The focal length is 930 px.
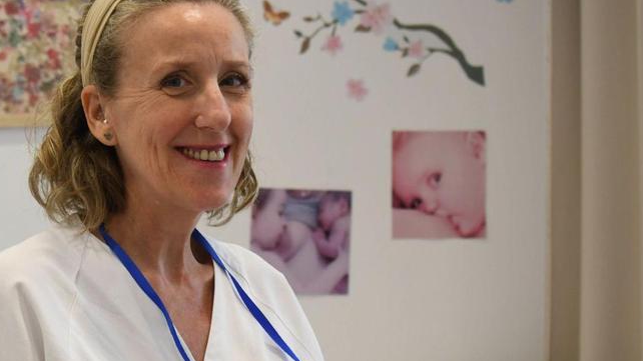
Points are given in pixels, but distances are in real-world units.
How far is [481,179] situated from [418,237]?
0.26 meters

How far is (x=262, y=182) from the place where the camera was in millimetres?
2666

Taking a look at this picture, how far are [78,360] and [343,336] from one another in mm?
1591

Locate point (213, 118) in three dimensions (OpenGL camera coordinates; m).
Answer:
(-0.15, 0.09, -1.31)

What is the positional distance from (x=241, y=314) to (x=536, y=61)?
1.62 metres

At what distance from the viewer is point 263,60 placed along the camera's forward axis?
2.67m

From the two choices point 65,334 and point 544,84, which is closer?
point 65,334

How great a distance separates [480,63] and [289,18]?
0.58 meters

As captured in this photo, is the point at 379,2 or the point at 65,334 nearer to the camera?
the point at 65,334

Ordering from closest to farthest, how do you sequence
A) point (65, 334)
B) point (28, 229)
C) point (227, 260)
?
point (65, 334), point (227, 260), point (28, 229)

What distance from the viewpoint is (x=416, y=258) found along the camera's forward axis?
9.05ft

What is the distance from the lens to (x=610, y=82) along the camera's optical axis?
8.37 ft

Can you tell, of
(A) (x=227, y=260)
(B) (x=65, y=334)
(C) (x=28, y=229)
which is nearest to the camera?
(B) (x=65, y=334)

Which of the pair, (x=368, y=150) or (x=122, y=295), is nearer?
(x=122, y=295)

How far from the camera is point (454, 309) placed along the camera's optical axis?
110 inches

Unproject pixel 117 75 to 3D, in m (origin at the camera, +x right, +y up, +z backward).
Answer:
(-0.29, 0.15, -1.34)

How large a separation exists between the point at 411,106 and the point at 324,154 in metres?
0.29

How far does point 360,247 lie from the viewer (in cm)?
272

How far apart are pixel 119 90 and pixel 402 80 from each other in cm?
149

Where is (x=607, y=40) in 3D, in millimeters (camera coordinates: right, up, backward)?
(773, 379, -2560)

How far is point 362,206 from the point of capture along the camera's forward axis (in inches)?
107

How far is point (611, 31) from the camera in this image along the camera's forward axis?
2.56 metres

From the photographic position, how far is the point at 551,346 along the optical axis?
110 inches
